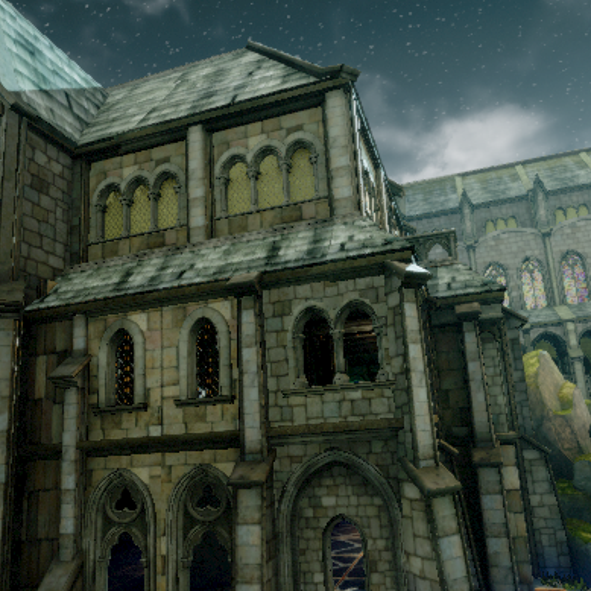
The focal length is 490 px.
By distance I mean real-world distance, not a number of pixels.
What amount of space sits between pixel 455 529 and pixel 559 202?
42090 mm

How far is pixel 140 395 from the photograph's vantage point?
1194cm

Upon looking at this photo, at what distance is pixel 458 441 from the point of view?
13.6 metres

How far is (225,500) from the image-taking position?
10.7 metres

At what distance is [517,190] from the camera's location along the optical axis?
4542 cm

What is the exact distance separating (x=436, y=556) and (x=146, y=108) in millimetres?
16222

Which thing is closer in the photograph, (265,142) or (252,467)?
(252,467)

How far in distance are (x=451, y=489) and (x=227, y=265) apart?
286 inches

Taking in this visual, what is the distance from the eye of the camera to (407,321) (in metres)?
9.91

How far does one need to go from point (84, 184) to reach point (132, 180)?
1.71 metres

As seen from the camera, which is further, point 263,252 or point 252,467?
point 263,252

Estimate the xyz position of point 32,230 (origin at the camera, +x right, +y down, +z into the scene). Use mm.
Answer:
(-7263, -1765, 14311)

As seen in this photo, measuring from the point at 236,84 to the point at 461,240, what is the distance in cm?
3353

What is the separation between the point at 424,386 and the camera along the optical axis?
9660mm

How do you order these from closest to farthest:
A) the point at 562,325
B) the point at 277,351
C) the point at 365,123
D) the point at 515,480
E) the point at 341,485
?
the point at 341,485 < the point at 277,351 < the point at 515,480 < the point at 365,123 < the point at 562,325

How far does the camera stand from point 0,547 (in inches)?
443

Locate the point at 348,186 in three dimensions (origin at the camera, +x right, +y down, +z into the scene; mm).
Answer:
(1416, -2769, 12622)

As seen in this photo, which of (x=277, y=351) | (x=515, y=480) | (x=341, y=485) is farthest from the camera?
(x=515, y=480)

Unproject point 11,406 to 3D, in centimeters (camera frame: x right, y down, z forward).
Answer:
(-685, 274, 1221)

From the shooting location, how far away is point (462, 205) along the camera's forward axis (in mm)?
42227

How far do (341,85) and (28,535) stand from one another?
14.0m

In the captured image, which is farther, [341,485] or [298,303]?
[298,303]

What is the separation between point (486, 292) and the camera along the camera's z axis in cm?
1411
